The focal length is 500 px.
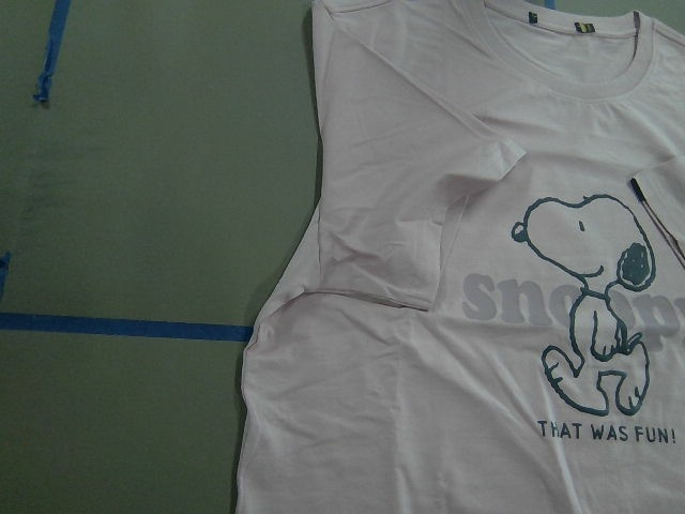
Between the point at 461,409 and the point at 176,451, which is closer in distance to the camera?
the point at 176,451

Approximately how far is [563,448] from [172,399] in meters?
0.258

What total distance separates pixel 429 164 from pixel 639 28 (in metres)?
0.269

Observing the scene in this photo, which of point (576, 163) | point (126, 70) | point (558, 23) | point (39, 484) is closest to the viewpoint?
point (39, 484)

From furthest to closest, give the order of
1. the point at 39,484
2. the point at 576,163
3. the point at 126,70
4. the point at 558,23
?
the point at 558,23
the point at 576,163
the point at 126,70
the point at 39,484

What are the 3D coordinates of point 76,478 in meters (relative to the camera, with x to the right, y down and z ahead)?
(-0.151, 0.123, 0.281)

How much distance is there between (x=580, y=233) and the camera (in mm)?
389

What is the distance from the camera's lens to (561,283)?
37.3cm

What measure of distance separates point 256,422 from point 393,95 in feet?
0.858

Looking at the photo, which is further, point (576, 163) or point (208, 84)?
point (576, 163)

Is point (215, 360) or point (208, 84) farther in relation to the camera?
point (208, 84)

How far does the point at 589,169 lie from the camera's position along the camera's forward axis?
408mm

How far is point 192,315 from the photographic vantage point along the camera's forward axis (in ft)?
1.040

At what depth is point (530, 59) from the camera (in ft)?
1.408

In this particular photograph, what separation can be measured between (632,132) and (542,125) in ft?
0.280

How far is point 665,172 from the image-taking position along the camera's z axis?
0.419 metres

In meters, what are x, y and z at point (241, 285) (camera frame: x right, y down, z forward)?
(-0.067, 0.017, 0.328)

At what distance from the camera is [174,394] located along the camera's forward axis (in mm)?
302

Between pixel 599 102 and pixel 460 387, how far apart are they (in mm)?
280

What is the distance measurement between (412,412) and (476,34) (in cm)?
31.6

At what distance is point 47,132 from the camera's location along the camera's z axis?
332mm

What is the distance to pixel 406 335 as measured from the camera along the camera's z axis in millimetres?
338

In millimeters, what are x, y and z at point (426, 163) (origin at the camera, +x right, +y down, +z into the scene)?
(64, -74, 380)
